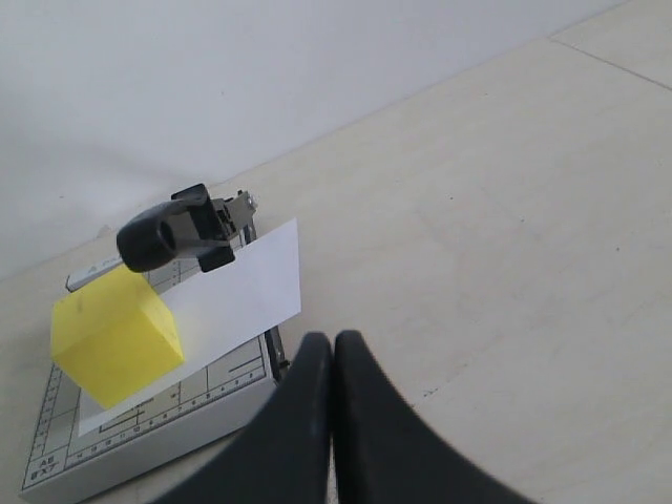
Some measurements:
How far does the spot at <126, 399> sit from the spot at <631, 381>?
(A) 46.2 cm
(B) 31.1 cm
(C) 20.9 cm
(B) 31.1 cm
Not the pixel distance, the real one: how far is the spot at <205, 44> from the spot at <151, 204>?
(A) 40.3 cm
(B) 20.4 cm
(B) 20.4 cm
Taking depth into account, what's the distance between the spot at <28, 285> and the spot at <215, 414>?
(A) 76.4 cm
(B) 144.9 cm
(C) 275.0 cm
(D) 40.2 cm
(D) 40.2 cm
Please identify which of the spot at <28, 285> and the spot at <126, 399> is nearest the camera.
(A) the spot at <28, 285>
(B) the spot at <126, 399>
(B) the spot at <126, 399>
